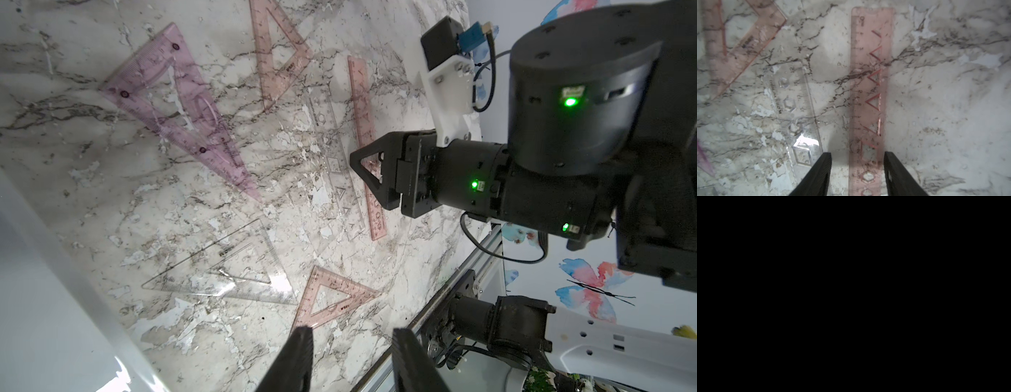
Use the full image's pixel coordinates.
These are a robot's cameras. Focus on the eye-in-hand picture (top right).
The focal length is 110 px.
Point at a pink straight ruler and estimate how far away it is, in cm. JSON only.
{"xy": [868, 85], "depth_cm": 8.8}
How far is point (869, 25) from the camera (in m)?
0.080
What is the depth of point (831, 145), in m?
0.098
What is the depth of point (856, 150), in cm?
9.9
